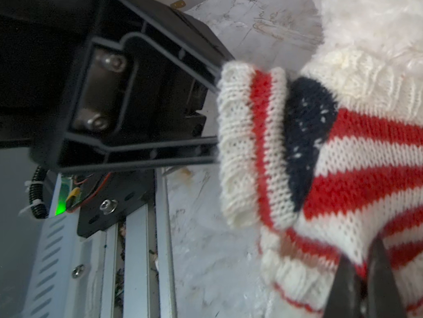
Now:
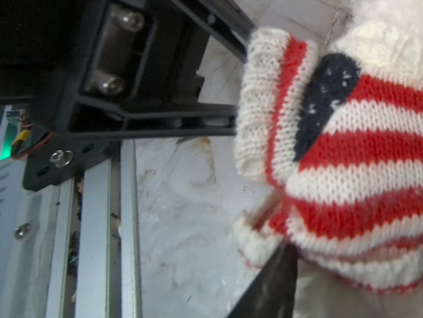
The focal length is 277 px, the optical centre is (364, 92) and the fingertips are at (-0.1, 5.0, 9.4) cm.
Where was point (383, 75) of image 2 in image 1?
[359, 107]
